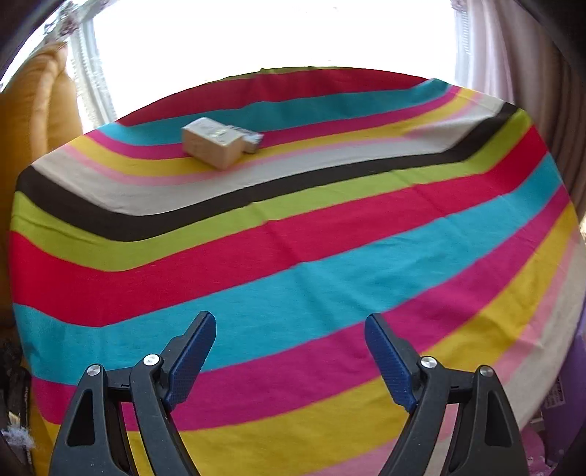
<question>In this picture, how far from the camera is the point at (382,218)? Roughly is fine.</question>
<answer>21cm.</answer>
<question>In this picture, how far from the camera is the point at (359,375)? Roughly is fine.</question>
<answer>12cm.</answer>
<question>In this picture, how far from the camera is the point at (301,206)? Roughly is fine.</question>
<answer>24cm.</answer>
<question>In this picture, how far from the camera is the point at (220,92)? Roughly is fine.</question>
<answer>34cm.</answer>
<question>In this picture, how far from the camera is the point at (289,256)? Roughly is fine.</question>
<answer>19cm.</answer>
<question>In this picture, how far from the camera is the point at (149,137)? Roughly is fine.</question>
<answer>33cm.</answer>
